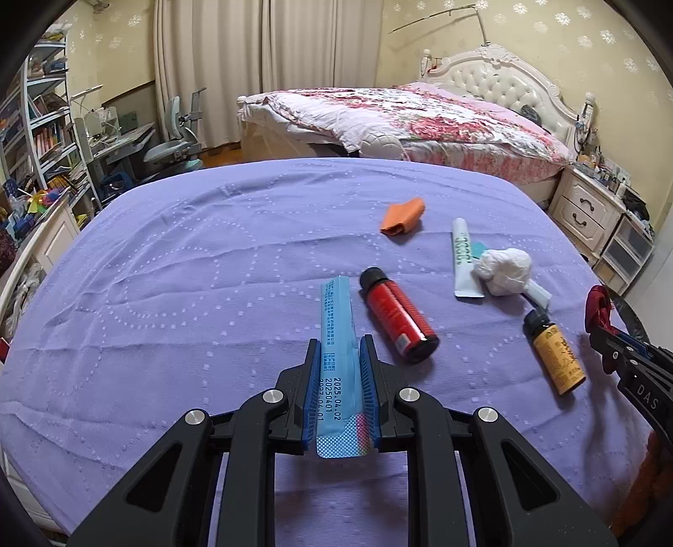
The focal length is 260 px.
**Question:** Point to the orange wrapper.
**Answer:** column 402, row 216

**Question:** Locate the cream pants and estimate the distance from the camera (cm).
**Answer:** Cream pants not visible.

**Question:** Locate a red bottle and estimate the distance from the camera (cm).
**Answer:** column 398, row 316, 15 cm

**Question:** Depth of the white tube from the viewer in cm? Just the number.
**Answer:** 20

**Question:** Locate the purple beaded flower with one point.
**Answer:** Not found.

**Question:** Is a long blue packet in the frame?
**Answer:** Yes.

